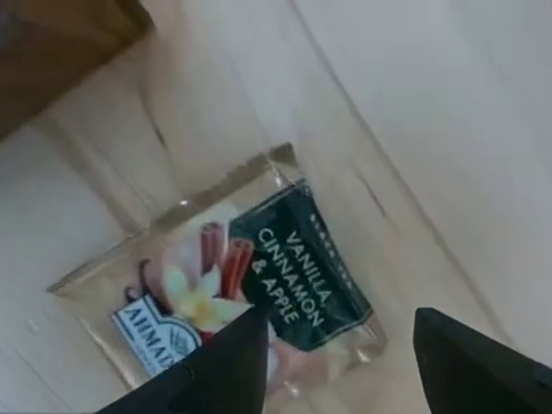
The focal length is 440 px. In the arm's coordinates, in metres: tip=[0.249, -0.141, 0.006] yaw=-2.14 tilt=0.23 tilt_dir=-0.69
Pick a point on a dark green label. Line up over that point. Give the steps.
Dark green label: pixel (296, 269)
Spot straight below the gripper: (335, 304)
Gap right in the image ≈ -0.011 m
Gap up in the image ≈ 0.010 m
Image right, in the arm's axes = (cos(yaw), sin(yaw)) = (cos(-2.14), sin(-2.14)) = (-0.539, -0.842)
Image up, in the arm's axes = (-sin(yaw), cos(yaw)) = (0.842, -0.539)
Move = gap right × image right + gap up × image up = -0.011 × (-0.539, -0.842) + 0.010 × (0.842, -0.539) = (0.014, 0.004) m
Goal = tip + move = (0.249, -0.141) + (0.014, 0.004) = (0.263, -0.137) m
Distance to move = √(0.014² + 0.004²) = 0.015 m
Lined up before moving (within 0.02 m)? 0.015 < 0.02, so yes
